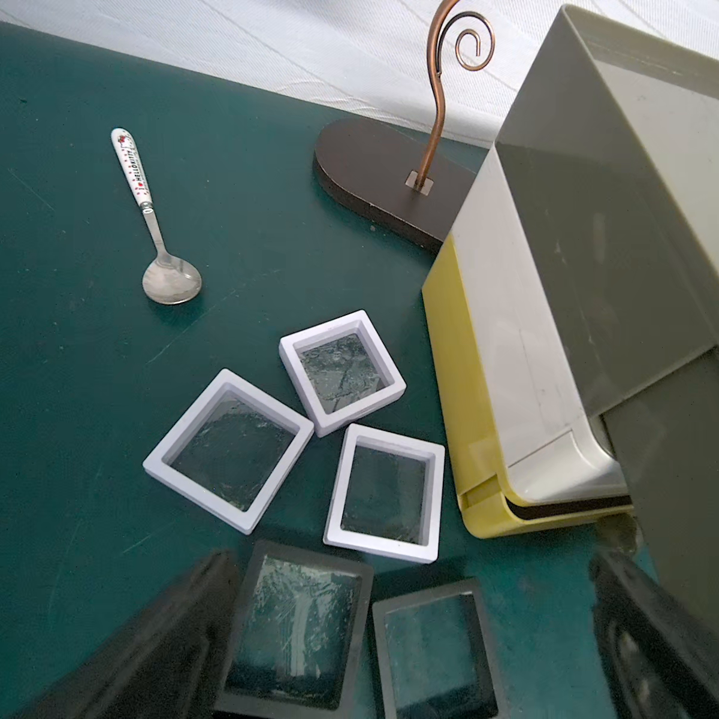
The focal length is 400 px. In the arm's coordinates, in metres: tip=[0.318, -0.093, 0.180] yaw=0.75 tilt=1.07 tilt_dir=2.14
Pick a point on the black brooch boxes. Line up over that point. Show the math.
Black brooch boxes: at (297, 623)
Where the gripper would land: (328, 605)
Gap right in the picture ≈ -0.015 m
Gap up in the picture ≈ -0.009 m
Picture right, in the arm's axes = (cos(yaw), sin(yaw)) = (cos(0.75), sin(0.75)) = (0.732, 0.682)
Picture up, in the arm's axes = (-sin(yaw), cos(yaw)) = (-0.682, 0.732)
Move = gap right × picture right + gap up × picture up = -0.015 × (0.732, 0.682) + (-0.009) × (-0.682, 0.732) = (-0.005, -0.017) m
Goal = tip + move = (0.318, -0.093) + (-0.005, -0.017) = (0.313, -0.110) m
Distance to move = √((-0.005)² + (-0.017)²) = 0.018 m
Lined up before moving (within 0.02 m)? 0.018 < 0.02, so yes
